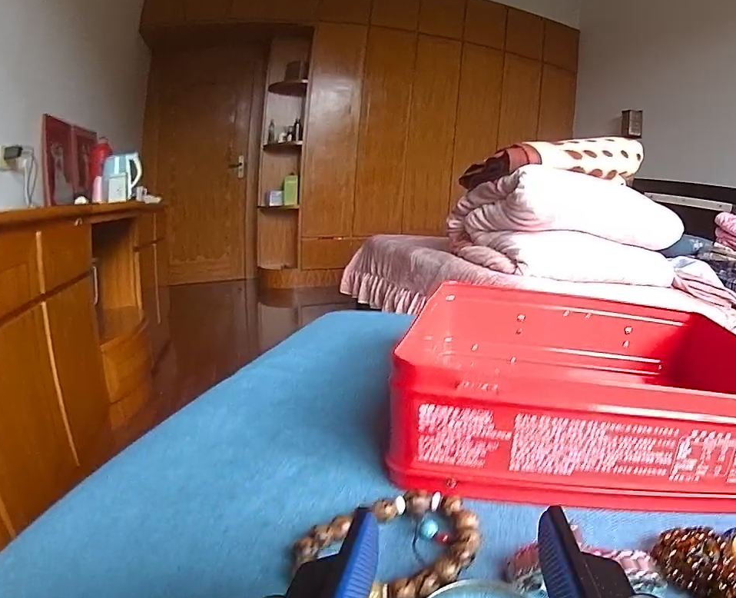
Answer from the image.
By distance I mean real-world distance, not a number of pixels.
How far are pixel (275, 149) and pixel (639, 68) from each other?
approx. 287 cm
What's the distance to pixel (415, 80) from the camera position?
approx. 343 cm
Find the depth of pixel (460, 77).
approx. 350 cm
Let me know the depth of pixel (551, 333).
approx. 40 cm
